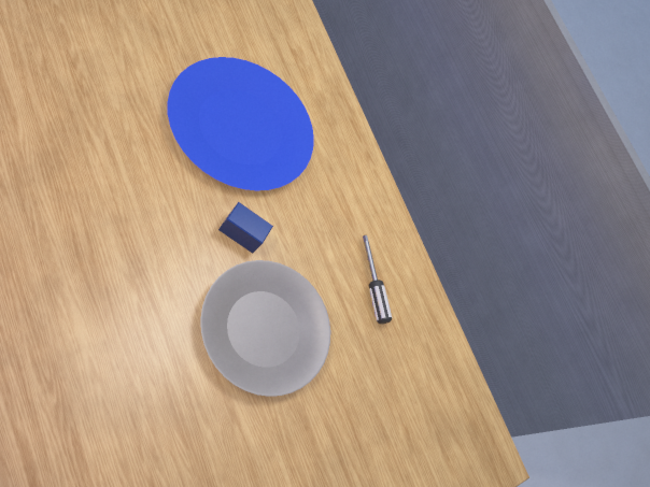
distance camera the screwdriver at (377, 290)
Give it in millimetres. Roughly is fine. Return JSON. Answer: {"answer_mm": 883}
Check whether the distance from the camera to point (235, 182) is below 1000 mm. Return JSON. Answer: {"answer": true}
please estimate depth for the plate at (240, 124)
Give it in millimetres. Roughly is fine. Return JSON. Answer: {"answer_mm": 906}
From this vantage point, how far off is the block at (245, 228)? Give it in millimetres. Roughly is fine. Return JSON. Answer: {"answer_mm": 803}
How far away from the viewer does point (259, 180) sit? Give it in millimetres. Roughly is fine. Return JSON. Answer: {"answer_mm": 873}
